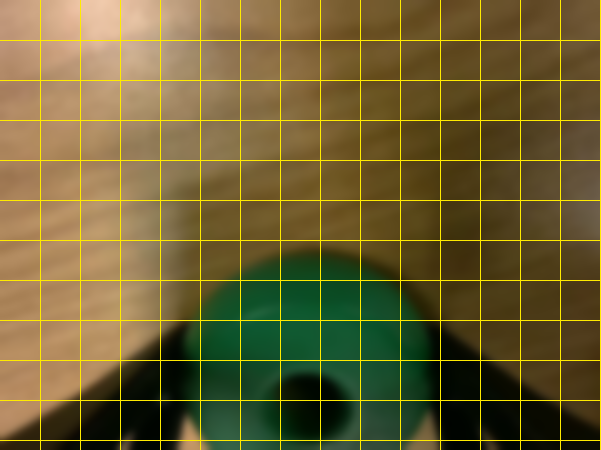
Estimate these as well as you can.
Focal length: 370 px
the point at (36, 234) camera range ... 9 centimetres
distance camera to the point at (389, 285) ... 8 centimetres
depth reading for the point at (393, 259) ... 9 centimetres
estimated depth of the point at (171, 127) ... 8 centimetres
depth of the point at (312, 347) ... 7 centimetres
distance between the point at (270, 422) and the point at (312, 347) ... 2 centimetres
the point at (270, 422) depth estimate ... 8 centimetres
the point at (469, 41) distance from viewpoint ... 7 centimetres
